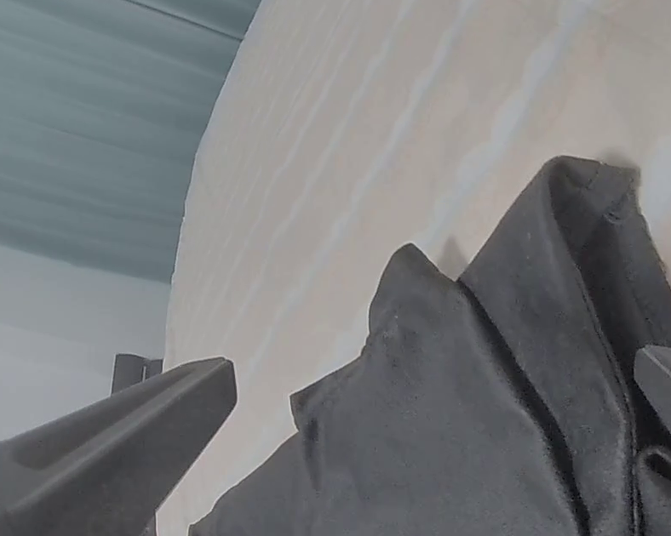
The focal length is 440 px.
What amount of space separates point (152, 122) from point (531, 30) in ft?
6.055

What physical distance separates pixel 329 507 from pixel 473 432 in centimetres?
12.8

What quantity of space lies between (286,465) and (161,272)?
7.855 feet

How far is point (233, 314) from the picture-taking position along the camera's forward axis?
0.546 metres

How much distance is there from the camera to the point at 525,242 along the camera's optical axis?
0.134 meters

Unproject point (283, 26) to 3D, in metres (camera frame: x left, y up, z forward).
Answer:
(0.097, 0.382, 0.650)

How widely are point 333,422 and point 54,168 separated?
2.087 meters

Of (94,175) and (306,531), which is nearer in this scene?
(306,531)

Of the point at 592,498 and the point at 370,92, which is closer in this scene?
the point at 592,498

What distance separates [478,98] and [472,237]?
0.219ft

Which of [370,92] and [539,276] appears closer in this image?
[539,276]

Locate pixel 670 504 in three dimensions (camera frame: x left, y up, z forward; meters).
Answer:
(-0.076, -0.064, 0.086)

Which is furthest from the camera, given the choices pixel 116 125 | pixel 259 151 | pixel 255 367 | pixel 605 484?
pixel 116 125

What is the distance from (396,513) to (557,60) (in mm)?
210

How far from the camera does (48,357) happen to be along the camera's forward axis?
2.157 m

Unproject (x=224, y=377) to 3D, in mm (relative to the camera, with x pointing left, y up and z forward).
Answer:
(25, -25, 102)

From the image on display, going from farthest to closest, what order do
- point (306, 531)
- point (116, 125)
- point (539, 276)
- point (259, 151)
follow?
point (116, 125) → point (259, 151) → point (306, 531) → point (539, 276)

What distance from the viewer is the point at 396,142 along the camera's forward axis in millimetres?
252

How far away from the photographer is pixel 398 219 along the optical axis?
241mm

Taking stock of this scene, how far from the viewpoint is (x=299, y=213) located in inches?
15.29

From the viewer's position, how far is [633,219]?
112mm

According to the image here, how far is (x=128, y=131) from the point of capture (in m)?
1.747

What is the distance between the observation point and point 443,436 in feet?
0.586
